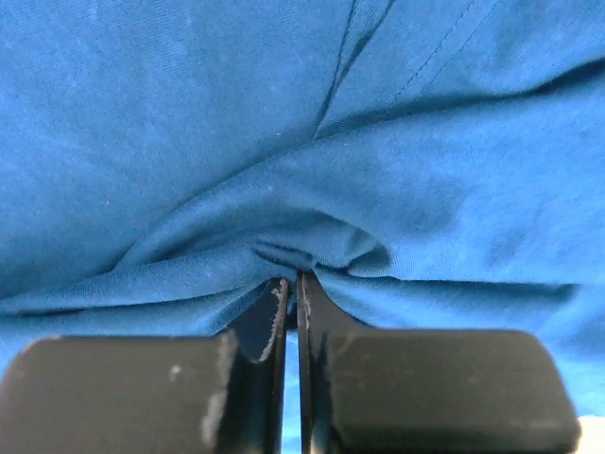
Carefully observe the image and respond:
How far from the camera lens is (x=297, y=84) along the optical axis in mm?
118

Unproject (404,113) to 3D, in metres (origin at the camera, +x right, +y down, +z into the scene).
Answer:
(0.034, -0.039, 0.124)

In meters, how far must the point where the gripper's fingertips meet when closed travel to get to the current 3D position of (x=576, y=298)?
0.123

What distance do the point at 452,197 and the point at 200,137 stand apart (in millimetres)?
91

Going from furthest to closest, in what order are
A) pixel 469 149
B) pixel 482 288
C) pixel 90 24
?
pixel 482 288 → pixel 469 149 → pixel 90 24

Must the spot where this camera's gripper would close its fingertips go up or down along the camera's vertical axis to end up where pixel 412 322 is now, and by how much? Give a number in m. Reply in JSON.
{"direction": "down", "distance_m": 0.020}

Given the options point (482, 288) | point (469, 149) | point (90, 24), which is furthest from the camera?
point (482, 288)

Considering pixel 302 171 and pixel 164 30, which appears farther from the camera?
pixel 302 171

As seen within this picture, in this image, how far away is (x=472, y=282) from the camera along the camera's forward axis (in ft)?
0.509

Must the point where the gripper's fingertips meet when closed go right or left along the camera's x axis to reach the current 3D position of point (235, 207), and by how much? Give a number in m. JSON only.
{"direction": "left", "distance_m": 0.021}

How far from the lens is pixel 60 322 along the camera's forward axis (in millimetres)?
144

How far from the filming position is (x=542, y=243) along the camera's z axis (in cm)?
14.5

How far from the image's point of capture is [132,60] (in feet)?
0.361

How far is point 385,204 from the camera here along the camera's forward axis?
13.3 cm

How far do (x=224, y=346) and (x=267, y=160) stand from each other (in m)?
0.100

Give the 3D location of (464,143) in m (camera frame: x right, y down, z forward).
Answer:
(0.054, -0.029, 0.123)

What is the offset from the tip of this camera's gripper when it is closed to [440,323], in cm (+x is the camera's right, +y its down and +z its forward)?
(6.0, 2.1, 0.5)

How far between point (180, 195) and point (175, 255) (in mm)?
25

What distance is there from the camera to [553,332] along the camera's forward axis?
0.166m

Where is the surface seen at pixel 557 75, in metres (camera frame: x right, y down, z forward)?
(0.079, -0.048, 0.114)

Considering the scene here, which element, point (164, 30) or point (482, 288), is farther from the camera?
point (482, 288)

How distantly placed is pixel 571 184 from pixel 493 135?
3.8 centimetres

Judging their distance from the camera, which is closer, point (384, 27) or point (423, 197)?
point (384, 27)

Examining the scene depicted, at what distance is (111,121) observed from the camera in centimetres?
11.9

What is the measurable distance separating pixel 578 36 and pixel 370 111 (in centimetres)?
6.1

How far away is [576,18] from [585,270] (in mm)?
97

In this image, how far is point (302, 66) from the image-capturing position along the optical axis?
116mm
